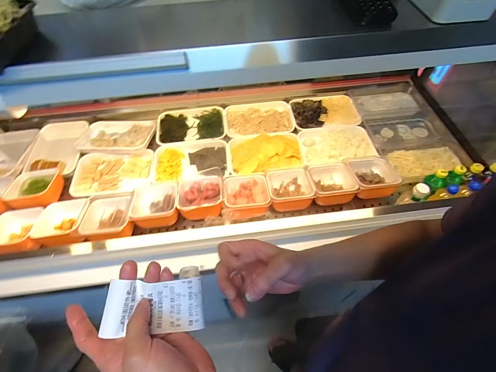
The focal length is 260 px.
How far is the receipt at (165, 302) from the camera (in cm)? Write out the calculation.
Opposite edges: (103, 309), (202, 306)
Real span ≈ 10.8 cm
Span in the image = √((202 − 103)² + (309 − 306)²) = 99 px
Distance = focal length × real span / span in the image = 260 × 10.8 / 99 = 28.4 cm
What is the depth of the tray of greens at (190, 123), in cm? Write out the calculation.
Opposite edges: (157, 128), (224, 122)
Real span ≈ 29.6 cm
Span in the image = √((224 − 157)² + (128 − 122)²) = 67 px
Distance = focal length × real span / span in the image = 260 × 29.6 / 67 = 114.9 cm
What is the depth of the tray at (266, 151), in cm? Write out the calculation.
Opposite edges: (231, 158), (299, 146)
Real span ≈ 27.7 cm
Span in the image = √((299 − 231)² + (158 − 146)²) = 69 px
Distance = focal length × real span / span in the image = 260 × 27.7 / 69 = 104.4 cm
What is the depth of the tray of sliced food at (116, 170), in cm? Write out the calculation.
Opposite edges: (73, 176), (150, 170)
Real span ≈ 29.8 cm
Span in the image = √((150 − 73)² + (176 − 170)²) = 77 px
Distance = focal length × real span / span in the image = 260 × 29.8 / 77 = 100.6 cm
